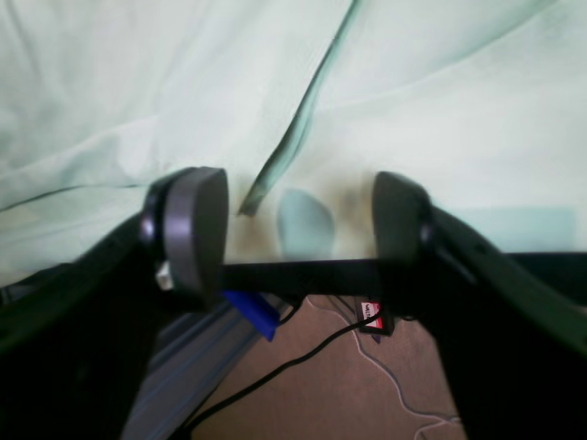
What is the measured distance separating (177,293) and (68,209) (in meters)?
0.228

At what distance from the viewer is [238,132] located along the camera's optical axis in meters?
0.174

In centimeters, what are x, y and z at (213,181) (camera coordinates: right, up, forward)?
(-2.4, 1.2, 10.1)

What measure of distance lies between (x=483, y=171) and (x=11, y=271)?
400 mm

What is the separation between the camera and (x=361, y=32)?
0.138 m

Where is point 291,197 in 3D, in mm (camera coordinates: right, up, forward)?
(-1, 12, 174)

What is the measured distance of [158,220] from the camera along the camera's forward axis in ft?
0.273

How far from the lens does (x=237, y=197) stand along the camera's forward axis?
186 mm

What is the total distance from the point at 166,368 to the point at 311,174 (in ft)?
0.742

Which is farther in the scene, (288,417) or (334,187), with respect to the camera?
(288,417)

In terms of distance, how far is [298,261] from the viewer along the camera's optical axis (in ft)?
0.604

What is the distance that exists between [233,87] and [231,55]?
15 millimetres

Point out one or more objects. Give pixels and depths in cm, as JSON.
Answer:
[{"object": "T-shirt", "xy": [455, 123], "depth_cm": 13.3}]

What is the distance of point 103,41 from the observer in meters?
0.198

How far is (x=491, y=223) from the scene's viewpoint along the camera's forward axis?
13.7 cm

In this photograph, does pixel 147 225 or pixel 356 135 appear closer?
pixel 147 225

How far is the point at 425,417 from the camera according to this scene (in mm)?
1023

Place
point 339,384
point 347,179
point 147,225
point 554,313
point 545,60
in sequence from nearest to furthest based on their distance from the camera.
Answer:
point 554,313 < point 147,225 < point 545,60 < point 347,179 < point 339,384
